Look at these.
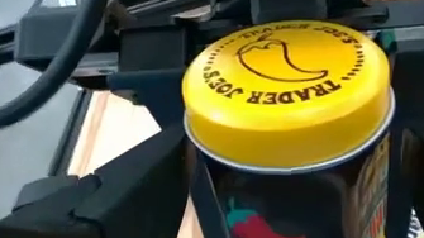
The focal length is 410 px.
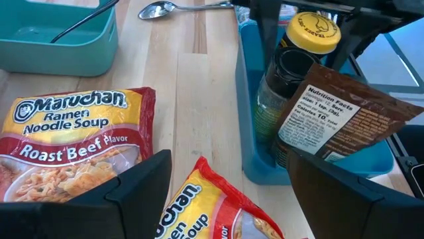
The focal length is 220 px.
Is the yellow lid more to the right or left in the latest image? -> Right
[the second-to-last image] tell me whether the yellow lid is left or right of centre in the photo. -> Right
